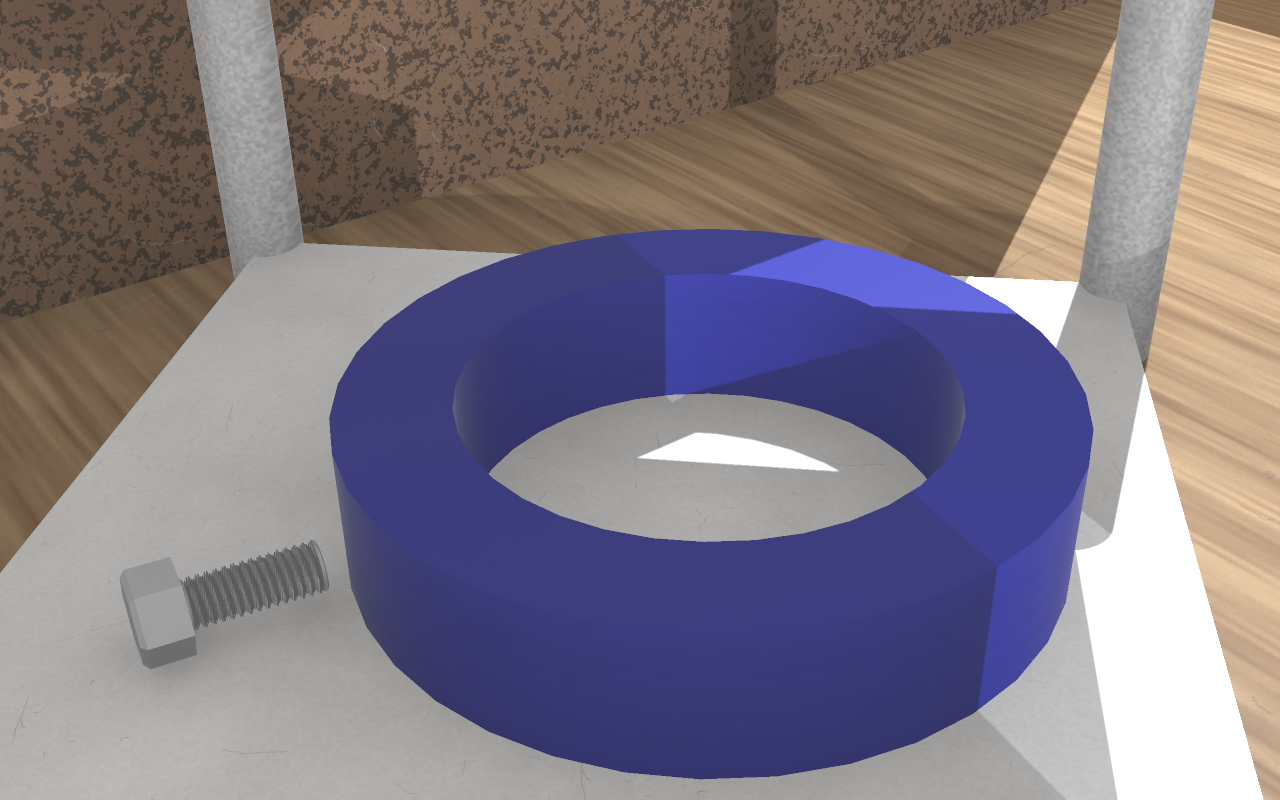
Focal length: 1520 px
Tell me the distance between the spot at column 738, row 318 and the bolt located at column 211, row 597. I need it in cm.
10.1 cm
How far is it from the spot at column 797, row 639 over to the spot at column 317, row 97, in cm?
21.9 cm
What's the range from the camera to the bolt located at column 211, row 597, in cm?
21.3 cm
Which of the spot at column 616, row 657 and the spot at column 738, row 318 is at the front, depth-wise?
the spot at column 616, row 657
between the spot at column 954, row 674 and the spot at column 710, row 517 which is further from camera
the spot at column 710, row 517
How distant is the spot at column 600, row 517 from the spot at column 710, row 517, in cm?
1.7 cm
From the camera, how far is the spot at column 797, row 639, in cm?
18.2 cm
How much more distant than the spot at column 600, row 517 is the spot at column 317, row 97, in cm?
11.2 cm
